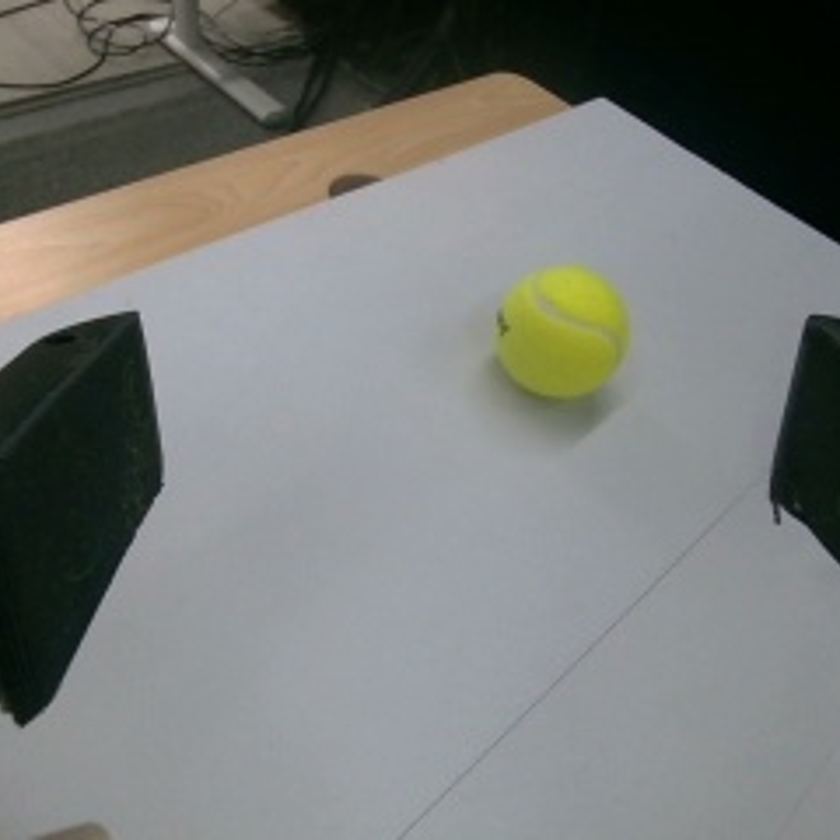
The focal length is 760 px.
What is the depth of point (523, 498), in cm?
35.5
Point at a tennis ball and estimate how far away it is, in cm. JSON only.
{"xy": [561, 316], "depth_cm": 35.8}
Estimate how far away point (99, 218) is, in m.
0.47
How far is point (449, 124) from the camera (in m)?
0.62
